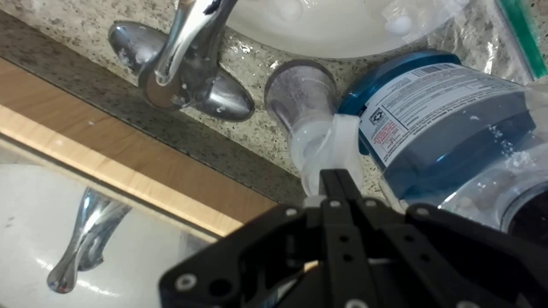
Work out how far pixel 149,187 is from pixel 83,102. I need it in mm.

It comes to 98mm.

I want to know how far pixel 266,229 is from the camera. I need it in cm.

The camera is 10.9cm from pixel 266,229.

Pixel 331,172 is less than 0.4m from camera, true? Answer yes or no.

yes

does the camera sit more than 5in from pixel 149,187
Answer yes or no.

yes

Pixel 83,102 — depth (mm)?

I'd estimate 259mm.

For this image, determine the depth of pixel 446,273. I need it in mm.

80mm from the camera.

